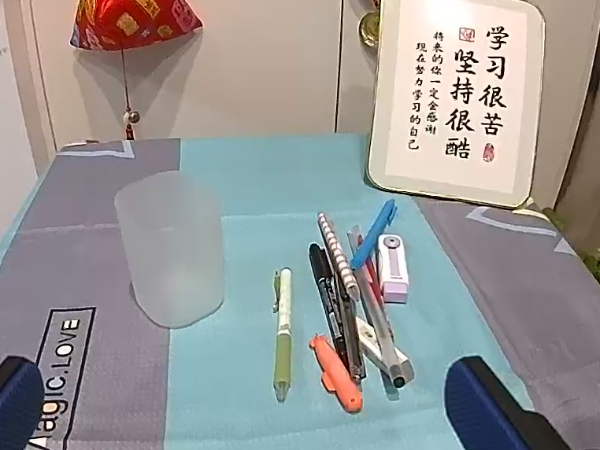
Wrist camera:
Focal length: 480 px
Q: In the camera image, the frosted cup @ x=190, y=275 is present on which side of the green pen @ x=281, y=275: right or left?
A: left
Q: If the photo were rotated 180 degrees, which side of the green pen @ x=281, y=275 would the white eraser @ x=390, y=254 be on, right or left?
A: left
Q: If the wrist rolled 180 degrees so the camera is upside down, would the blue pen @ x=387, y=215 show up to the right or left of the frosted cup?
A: left
